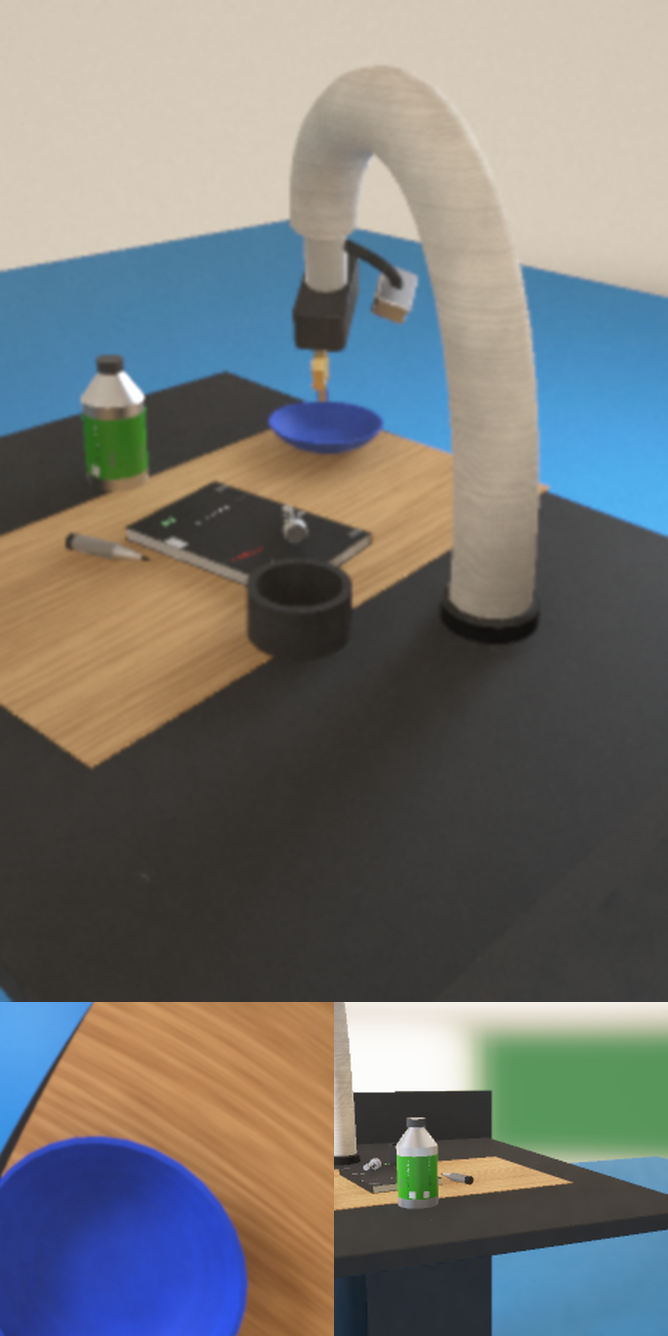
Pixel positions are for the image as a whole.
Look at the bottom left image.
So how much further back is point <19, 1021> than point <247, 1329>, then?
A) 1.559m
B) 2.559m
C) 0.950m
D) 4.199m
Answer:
C
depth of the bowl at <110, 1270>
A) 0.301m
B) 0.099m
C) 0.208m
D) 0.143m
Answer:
C
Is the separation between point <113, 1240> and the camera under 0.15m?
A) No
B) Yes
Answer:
A
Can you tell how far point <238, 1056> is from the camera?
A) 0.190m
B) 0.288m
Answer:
A
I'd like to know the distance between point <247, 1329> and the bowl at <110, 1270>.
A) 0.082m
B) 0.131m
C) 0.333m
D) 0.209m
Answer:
A
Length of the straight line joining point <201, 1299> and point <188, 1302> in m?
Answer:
0.009m.
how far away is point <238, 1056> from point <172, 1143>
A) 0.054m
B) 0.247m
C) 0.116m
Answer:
A
